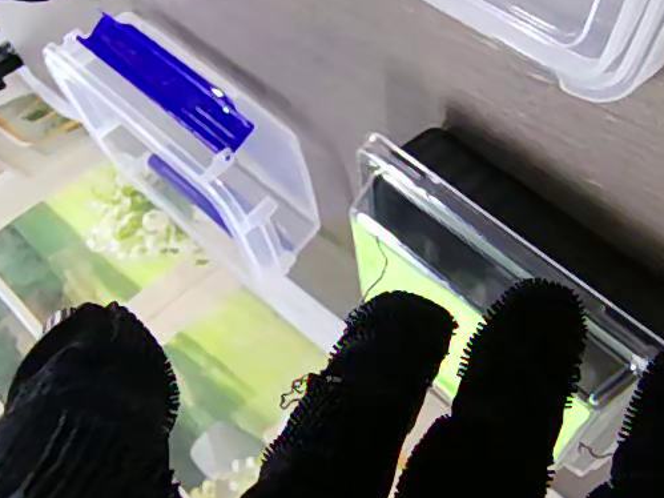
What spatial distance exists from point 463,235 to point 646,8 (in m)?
0.117

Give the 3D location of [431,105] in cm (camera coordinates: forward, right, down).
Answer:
(30.8, 4.3, -6.1)

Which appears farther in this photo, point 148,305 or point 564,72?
point 148,305

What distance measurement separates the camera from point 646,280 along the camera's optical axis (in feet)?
0.874

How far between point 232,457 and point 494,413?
20.05 inches

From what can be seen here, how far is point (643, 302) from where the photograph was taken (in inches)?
10.04

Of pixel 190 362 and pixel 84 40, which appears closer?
pixel 84 40

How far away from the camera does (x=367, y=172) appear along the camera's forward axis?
0.301 metres

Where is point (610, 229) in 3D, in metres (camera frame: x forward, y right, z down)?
(0.272, 0.106, -0.007)

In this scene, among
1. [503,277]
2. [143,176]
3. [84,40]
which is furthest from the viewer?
[143,176]

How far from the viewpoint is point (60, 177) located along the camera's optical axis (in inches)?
36.64

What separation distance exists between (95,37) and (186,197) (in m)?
0.138

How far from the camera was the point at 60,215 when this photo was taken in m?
0.878

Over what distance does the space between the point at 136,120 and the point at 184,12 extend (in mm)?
73

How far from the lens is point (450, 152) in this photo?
0.990 feet

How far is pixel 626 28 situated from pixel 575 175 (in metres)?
0.088

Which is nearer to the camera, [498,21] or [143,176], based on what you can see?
[498,21]

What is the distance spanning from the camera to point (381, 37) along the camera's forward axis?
0.991 feet

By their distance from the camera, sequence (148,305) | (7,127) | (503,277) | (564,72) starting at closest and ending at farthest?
(564,72) < (503,277) < (148,305) < (7,127)

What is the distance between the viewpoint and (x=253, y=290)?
723 millimetres

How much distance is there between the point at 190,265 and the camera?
0.764 m

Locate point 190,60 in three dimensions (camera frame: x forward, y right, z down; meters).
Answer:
(0.467, -0.089, -0.120)

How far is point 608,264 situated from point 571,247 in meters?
0.015
